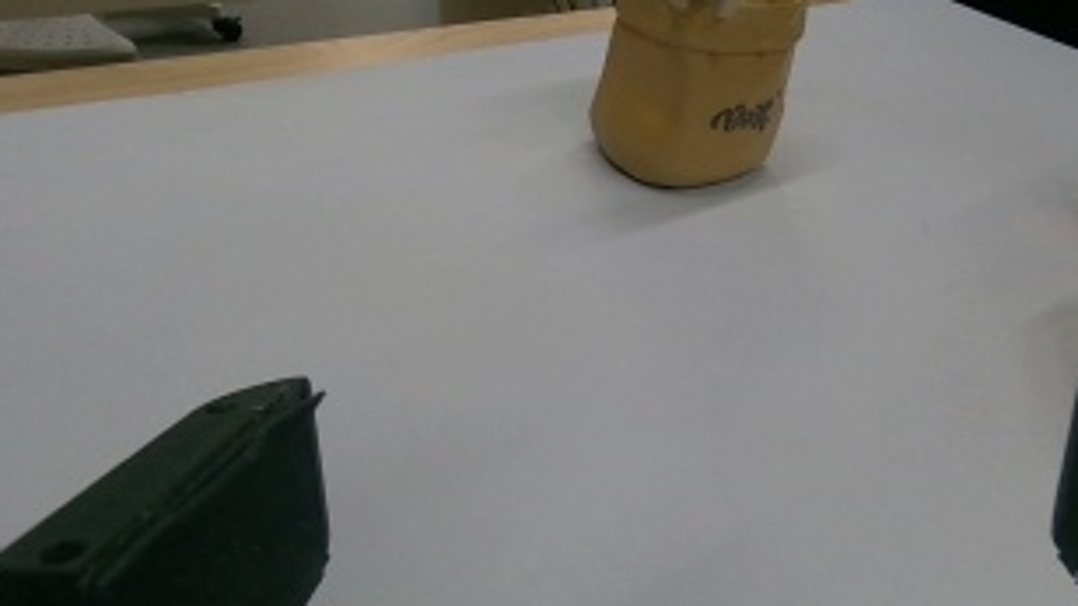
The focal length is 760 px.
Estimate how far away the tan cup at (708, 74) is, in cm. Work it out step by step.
Physical size ≈ 7.4 cm
Opposite edges: (607, 51), (781, 91)
Apparent size = √((781 − 607)² + (91 − 51)²) = 179 px
Distance from the camera = focal length × physical size / apparent size = 760 × 7.4 / 179 = 31.4 cm
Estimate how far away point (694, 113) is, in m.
0.30
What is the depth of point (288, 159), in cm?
31.0
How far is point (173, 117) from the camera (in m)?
0.33
